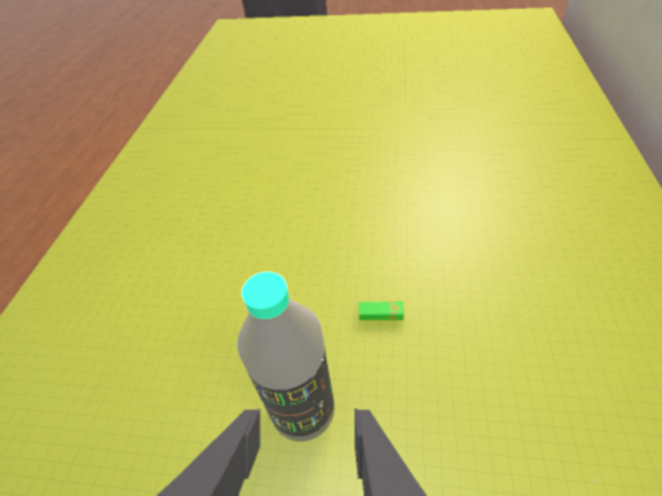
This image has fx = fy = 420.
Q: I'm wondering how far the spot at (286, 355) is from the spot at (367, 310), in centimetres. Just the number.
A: 20.6
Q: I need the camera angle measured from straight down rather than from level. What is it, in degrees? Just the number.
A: 42
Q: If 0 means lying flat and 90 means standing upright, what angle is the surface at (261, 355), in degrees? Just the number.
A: 64
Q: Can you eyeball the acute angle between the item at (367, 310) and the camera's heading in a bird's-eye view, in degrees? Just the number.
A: 83
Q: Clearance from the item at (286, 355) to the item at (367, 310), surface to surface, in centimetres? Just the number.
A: 8.6
